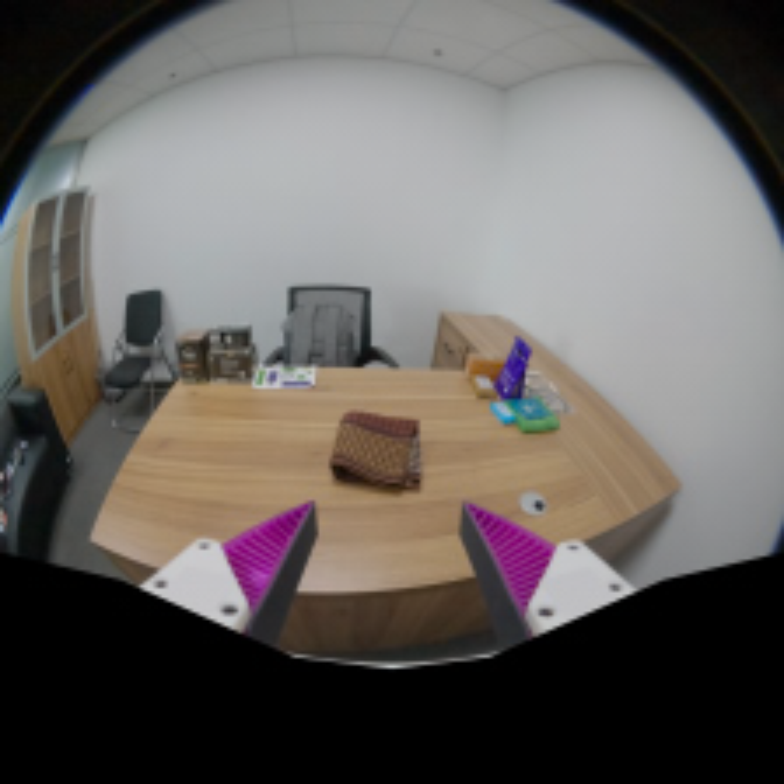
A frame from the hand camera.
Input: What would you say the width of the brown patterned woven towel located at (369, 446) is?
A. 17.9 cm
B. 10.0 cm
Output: A
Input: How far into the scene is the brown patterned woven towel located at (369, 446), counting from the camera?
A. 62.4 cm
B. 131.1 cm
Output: A
